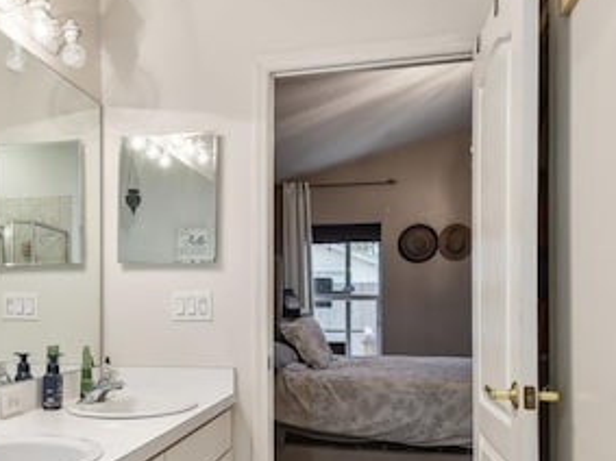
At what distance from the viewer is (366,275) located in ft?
24.5

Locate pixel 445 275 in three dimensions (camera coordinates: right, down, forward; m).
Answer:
(1.34, 0.49, 7.11)

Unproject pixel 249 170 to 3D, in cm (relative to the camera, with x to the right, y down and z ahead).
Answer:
(-24, -22, 255)

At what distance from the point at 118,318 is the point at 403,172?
5.18 meters

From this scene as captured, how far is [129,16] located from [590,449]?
220cm

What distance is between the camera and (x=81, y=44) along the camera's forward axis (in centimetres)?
245

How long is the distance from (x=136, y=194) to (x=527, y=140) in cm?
145

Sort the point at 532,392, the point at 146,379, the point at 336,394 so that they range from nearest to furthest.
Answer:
1. the point at 532,392
2. the point at 146,379
3. the point at 336,394

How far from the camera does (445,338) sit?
702 cm

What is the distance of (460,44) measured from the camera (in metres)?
2.54

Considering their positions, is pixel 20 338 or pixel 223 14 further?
pixel 223 14

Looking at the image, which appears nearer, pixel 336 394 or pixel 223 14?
pixel 223 14

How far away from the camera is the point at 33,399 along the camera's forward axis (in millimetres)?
1984

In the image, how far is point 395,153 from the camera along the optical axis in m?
7.36

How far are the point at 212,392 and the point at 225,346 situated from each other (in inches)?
7.3

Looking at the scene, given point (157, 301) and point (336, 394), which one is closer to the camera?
point (157, 301)

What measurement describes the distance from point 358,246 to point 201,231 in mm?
5061

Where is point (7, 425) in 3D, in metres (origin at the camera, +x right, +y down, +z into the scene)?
(-0.85, 0.55, 1.71)

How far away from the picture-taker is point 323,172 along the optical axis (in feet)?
24.5

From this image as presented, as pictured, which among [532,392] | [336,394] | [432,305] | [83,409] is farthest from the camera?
[432,305]

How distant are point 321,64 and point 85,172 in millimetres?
972

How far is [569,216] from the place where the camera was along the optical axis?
177 cm

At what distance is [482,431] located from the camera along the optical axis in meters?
2.21
